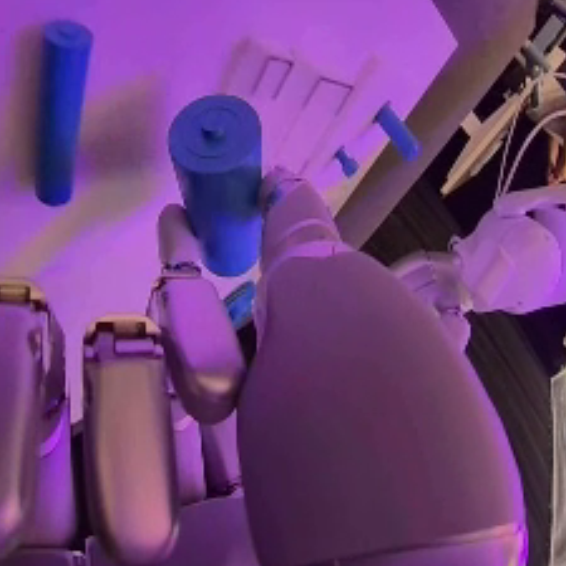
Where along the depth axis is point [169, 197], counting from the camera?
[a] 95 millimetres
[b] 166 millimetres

b

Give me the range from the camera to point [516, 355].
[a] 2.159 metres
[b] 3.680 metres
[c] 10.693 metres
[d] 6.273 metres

a

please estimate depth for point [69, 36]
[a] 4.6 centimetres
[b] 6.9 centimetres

b

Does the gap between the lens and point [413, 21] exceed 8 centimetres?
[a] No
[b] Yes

b

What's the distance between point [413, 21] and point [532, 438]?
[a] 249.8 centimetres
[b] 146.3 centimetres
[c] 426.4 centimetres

a

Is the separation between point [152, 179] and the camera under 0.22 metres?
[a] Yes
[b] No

a

